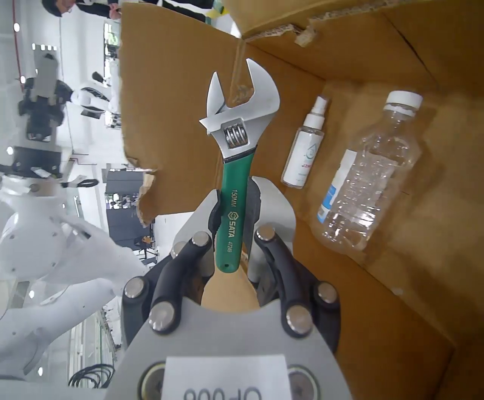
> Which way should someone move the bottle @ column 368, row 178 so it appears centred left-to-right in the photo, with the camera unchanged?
left
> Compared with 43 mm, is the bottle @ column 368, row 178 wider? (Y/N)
Y
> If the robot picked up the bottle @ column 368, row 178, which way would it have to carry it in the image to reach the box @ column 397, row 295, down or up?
down
